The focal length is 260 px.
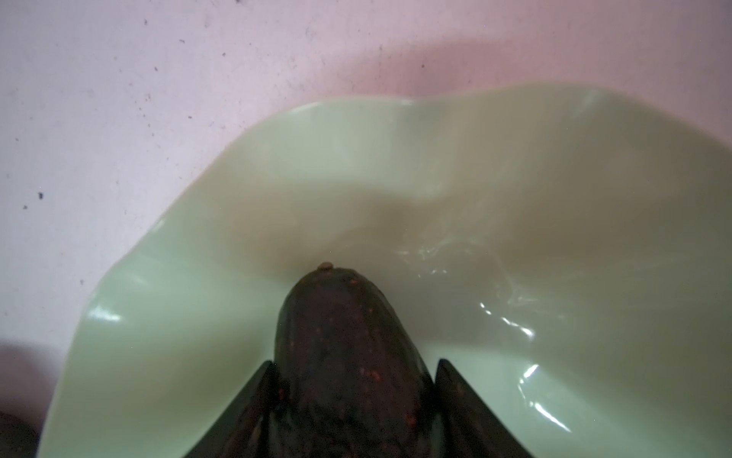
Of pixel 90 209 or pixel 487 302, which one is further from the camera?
pixel 90 209

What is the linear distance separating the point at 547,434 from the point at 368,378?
0.350ft

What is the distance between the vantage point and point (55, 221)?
0.450ft

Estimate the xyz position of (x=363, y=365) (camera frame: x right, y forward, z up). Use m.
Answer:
(0.001, 0.068, -0.035)

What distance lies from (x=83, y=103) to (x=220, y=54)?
79 millimetres

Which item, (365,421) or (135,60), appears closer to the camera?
(365,421)

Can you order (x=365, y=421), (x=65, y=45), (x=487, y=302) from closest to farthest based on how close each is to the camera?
(x=365, y=421) → (x=487, y=302) → (x=65, y=45)

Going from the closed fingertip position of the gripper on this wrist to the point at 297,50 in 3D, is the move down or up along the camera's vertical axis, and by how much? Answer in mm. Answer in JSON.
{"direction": "up", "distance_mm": 128}

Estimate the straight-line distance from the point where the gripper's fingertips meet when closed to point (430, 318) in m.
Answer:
0.041

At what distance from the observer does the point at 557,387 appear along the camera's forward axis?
0.360 feet

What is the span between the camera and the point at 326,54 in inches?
4.76

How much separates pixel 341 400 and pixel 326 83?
0.118m

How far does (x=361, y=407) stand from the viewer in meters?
0.063

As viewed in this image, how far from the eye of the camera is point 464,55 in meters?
0.115

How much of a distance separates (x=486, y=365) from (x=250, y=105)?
160 millimetres

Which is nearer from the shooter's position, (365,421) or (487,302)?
(365,421)

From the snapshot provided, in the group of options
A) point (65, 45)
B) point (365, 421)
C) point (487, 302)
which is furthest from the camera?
point (65, 45)

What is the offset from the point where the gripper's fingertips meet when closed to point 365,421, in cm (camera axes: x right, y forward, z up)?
(0.3, -3.3, 0.7)

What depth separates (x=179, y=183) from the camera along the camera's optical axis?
130mm

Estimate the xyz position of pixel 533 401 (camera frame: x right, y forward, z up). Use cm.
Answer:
(7.8, 11.4, -7.4)

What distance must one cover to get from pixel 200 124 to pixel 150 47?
0.149 feet

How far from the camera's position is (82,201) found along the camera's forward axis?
0.136m

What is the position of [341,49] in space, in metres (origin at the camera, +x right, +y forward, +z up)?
(-0.008, 0.120, 0.077)

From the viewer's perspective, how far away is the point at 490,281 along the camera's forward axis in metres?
0.110

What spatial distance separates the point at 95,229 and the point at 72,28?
0.098 metres

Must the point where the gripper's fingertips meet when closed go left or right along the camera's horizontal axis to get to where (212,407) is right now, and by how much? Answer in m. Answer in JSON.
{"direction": "left", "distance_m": 0.056}

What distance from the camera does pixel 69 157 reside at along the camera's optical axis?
0.135m
